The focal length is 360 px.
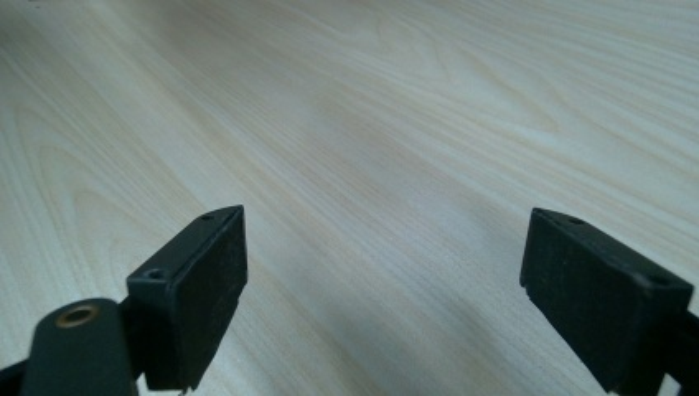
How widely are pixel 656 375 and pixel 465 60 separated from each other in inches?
6.41

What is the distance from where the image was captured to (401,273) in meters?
0.133

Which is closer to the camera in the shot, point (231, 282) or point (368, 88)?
point (231, 282)

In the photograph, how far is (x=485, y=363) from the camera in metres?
0.115

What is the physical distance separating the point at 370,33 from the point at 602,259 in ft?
0.588

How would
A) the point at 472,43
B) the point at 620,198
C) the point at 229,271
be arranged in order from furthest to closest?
the point at 472,43 > the point at 620,198 > the point at 229,271

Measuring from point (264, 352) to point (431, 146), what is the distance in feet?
0.355

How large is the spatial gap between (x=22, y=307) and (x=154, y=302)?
12.6 cm

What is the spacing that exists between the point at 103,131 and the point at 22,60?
0.335ft

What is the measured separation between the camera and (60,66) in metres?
0.219

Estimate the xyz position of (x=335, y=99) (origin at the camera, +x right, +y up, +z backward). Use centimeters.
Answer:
(-0.7, 5.0, -18.2)

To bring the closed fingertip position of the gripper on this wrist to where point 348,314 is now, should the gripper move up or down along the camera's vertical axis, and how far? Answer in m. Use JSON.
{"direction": "down", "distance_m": 0.035}

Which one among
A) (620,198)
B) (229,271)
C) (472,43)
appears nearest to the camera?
(229,271)

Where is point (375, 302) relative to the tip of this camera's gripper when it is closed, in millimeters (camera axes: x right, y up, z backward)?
(1, -31, -16)

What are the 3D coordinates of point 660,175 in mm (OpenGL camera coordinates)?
(125, 9, -143)

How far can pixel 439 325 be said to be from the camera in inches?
4.82

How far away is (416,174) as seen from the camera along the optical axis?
155mm

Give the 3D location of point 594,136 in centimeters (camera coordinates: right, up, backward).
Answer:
(10.8, 2.7, -15.6)

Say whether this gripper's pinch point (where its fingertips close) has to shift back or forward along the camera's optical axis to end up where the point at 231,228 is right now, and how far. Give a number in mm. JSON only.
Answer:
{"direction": "back", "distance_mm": 25}

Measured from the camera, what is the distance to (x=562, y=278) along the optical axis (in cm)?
7.9

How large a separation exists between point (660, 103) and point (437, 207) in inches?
4.59

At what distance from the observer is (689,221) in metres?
0.133

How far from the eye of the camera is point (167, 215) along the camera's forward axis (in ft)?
0.510

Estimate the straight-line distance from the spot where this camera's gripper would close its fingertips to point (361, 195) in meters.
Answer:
0.040

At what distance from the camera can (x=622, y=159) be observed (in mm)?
149

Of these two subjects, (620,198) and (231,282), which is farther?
(620,198)

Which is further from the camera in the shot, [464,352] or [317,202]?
[317,202]
